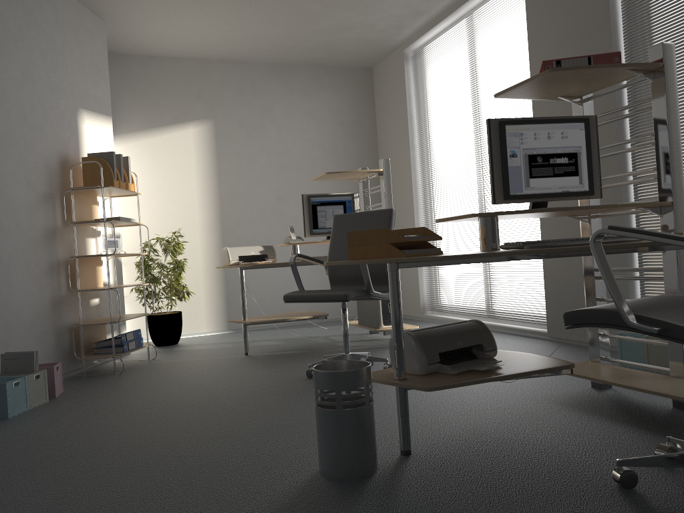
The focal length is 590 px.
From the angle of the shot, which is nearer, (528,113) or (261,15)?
(528,113)

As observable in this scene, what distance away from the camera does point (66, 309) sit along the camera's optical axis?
4.41 meters

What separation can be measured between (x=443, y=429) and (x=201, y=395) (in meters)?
1.58

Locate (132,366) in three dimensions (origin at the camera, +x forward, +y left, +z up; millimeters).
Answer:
(4632, 1638, -859)

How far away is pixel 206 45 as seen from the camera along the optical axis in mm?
6044

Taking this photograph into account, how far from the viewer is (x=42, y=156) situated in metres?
4.24

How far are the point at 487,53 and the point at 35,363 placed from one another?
4.24 m

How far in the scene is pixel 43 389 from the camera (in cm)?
352

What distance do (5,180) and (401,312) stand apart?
2.98m

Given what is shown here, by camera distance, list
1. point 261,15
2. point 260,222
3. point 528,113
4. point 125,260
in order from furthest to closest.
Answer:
point 260,222 → point 125,260 → point 261,15 → point 528,113

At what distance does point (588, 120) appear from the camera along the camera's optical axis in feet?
8.68

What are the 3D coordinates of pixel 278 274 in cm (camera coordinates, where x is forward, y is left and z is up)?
(668, 72, -20)

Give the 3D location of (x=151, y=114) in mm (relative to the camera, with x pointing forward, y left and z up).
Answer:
(6224, 2004, 1492)

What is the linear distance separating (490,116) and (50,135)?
3569 millimetres

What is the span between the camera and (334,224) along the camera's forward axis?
417 cm

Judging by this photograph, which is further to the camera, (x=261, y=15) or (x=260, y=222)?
(x=260, y=222)

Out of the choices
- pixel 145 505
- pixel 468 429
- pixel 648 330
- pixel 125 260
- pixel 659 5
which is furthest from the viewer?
pixel 125 260

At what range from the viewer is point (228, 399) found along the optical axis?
329 centimetres

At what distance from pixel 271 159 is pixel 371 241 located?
4590mm

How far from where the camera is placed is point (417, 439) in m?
2.37

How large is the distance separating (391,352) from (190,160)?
463 centimetres

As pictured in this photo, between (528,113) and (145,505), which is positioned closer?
(145,505)

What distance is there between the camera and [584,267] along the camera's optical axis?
300cm
